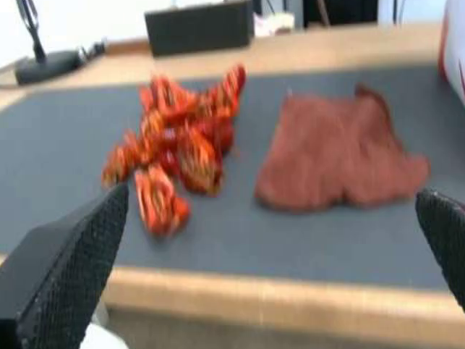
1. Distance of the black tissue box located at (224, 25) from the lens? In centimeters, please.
76.8 centimeters
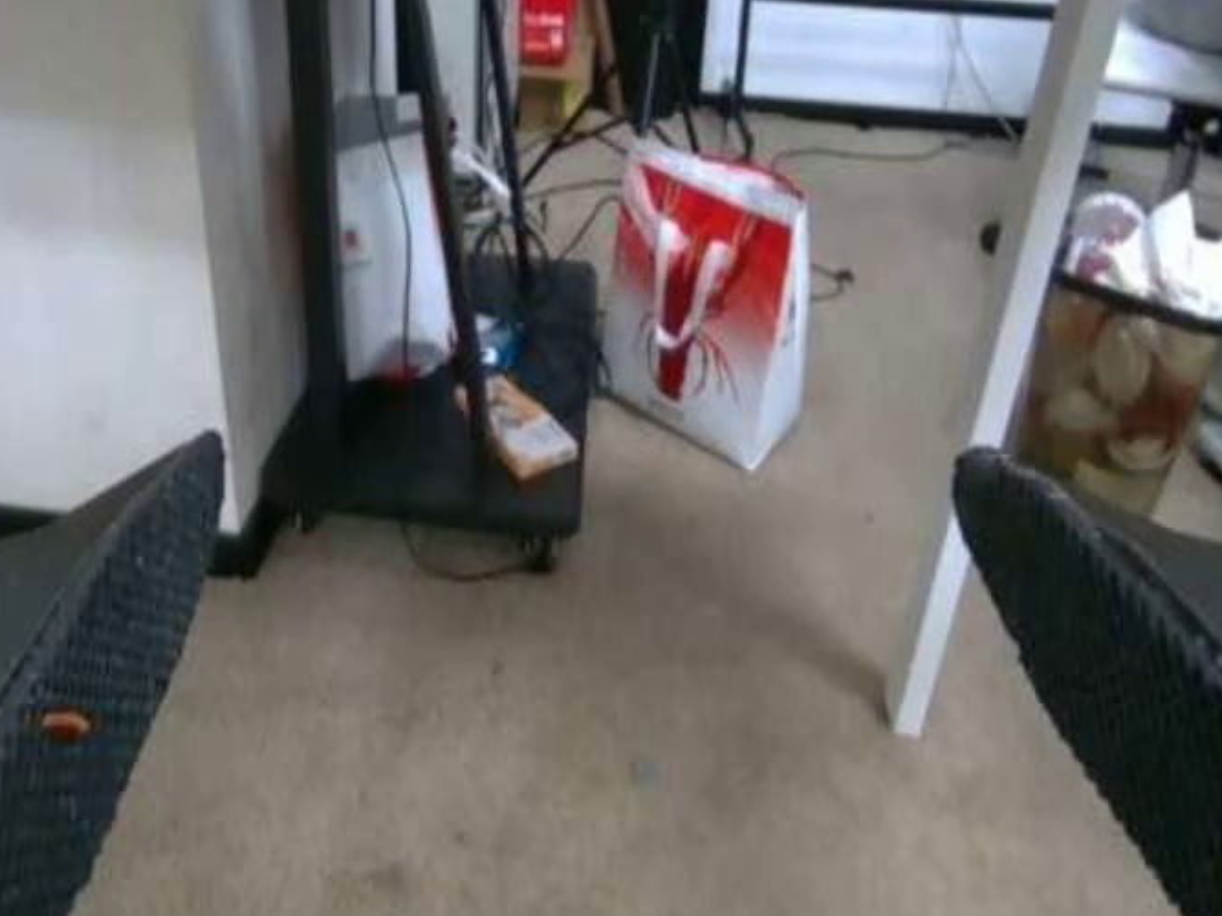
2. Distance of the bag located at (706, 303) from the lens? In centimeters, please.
135.4 centimeters
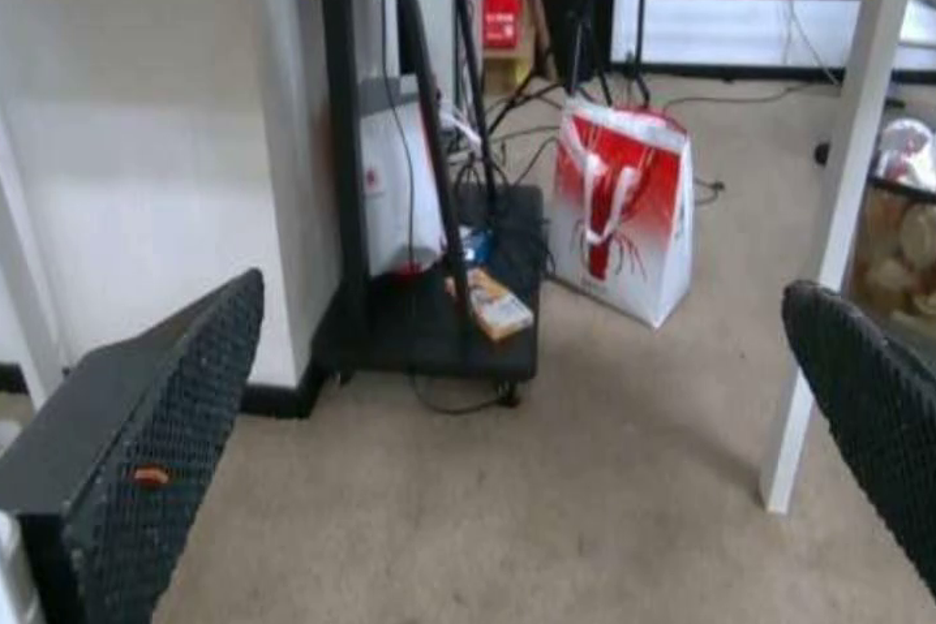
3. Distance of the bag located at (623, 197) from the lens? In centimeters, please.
135.4 centimeters
